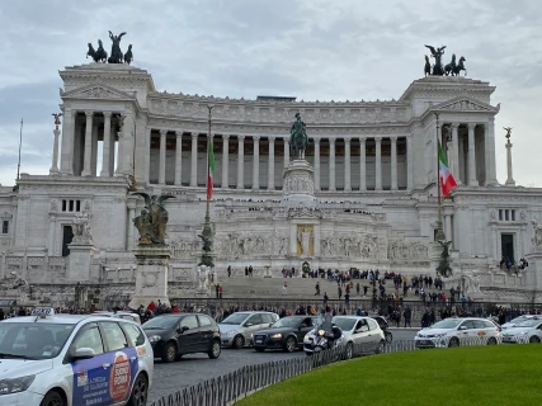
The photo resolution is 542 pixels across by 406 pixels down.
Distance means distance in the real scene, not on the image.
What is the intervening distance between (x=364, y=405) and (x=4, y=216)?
7438 centimetres

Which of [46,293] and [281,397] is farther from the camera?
[46,293]

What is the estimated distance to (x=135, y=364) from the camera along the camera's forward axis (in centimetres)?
1226

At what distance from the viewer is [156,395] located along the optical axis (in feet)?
48.2

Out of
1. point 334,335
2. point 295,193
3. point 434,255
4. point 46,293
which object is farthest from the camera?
point 295,193

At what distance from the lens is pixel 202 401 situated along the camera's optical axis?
11641 millimetres

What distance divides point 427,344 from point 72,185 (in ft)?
189

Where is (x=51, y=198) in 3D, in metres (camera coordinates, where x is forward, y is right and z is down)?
(76.58, -23.56, -0.44)

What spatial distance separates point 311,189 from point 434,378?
6406cm

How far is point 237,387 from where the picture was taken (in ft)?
46.1

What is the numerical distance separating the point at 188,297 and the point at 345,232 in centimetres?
2740

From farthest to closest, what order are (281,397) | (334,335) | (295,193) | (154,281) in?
(295,193)
(154,281)
(334,335)
(281,397)

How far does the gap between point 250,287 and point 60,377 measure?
41167mm

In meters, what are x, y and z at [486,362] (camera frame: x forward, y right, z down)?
(18.07, 5.51, 4.08)

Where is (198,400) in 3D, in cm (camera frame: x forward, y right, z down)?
(1163, -118, 324)

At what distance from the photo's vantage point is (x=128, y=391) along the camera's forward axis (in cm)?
1206

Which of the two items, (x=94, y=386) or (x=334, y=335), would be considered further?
(x=334, y=335)

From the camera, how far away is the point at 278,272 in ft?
201

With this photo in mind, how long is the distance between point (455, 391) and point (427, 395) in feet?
2.40

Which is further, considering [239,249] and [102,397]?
[239,249]

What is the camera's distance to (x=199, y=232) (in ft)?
231

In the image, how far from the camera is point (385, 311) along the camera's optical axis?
43.7 metres

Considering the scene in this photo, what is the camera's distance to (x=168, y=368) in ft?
67.6
